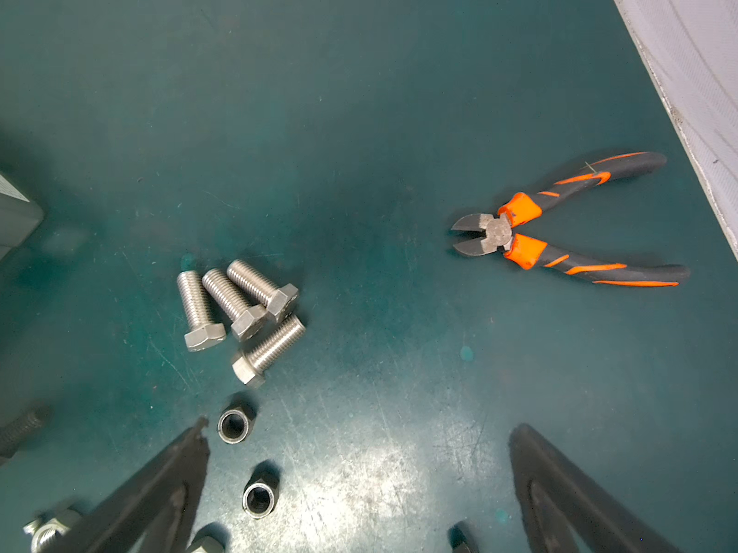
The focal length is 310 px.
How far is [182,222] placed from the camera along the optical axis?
231 mm

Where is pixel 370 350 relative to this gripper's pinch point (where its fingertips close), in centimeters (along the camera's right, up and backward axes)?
(0.5, -0.2, -13.2)

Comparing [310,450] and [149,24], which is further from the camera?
[149,24]

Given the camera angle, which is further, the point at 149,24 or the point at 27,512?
the point at 149,24

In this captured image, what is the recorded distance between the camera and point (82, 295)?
22.3cm

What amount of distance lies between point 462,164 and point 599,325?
149 mm

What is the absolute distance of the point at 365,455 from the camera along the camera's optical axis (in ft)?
0.724

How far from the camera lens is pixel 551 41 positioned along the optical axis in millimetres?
254

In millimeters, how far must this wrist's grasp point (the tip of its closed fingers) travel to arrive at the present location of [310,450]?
145

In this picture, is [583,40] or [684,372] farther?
[583,40]

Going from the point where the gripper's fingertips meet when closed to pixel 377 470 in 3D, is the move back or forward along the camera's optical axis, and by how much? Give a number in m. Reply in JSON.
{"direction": "forward", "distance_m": 0.124}

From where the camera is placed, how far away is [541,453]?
0.286 feet

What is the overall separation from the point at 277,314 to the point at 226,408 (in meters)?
0.078

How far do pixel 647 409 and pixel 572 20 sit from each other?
0.290 metres

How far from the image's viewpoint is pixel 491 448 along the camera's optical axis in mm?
224

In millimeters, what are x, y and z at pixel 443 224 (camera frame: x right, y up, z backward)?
(56, 37, -237)

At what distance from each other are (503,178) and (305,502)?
263 mm

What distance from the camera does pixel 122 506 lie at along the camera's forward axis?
0.210 feet

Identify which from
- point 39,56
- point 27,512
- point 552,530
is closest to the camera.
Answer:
point 552,530

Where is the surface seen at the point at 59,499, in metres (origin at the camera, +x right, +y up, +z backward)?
(-0.213, -0.144, -0.211)

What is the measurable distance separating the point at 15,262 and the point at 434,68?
1.149ft

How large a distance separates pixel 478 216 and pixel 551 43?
6.23 inches

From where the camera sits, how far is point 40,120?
0.233m

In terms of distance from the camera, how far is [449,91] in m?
0.247

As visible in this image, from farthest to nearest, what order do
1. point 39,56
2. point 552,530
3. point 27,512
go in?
point 39,56 → point 27,512 → point 552,530

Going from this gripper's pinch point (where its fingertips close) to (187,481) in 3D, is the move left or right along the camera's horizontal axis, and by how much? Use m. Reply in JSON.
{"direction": "left", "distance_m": 0.042}

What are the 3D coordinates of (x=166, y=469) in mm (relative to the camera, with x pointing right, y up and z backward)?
(-48, -43, -73)
